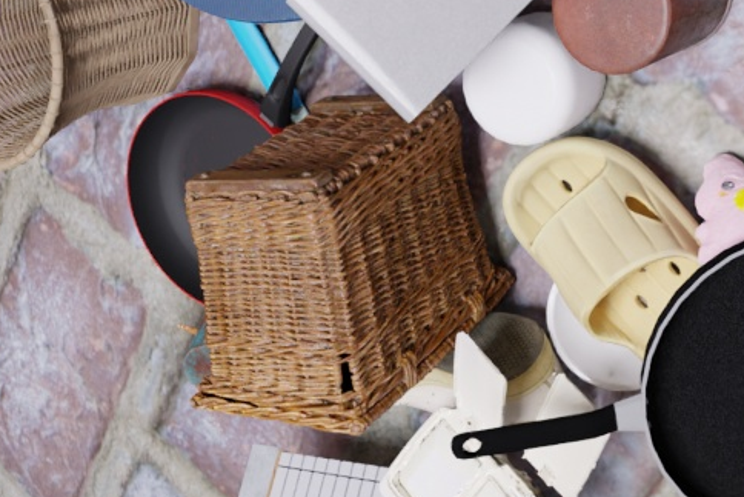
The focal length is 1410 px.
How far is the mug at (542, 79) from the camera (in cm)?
105.9
